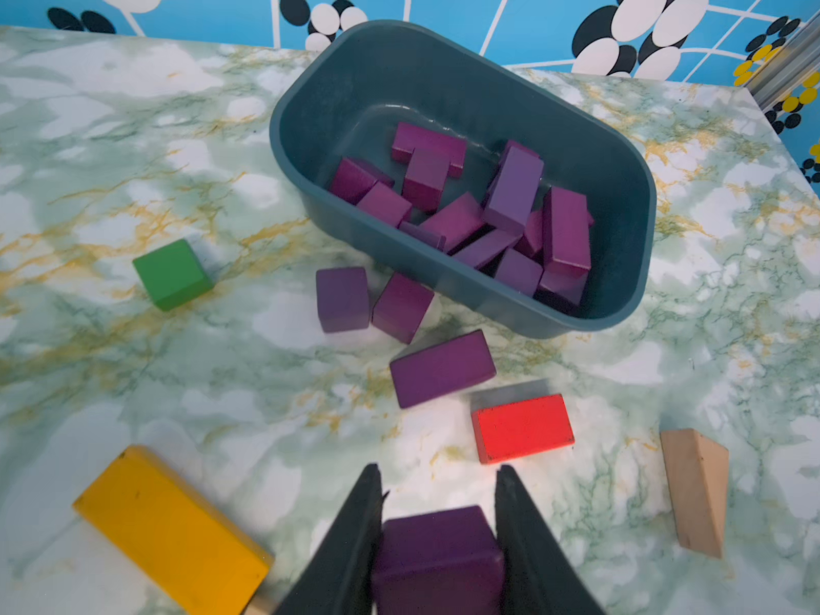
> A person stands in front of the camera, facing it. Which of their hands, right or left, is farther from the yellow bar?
left
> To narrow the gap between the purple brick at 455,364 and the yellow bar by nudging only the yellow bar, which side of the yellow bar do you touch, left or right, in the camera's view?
left
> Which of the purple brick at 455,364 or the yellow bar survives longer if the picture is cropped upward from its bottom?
the purple brick
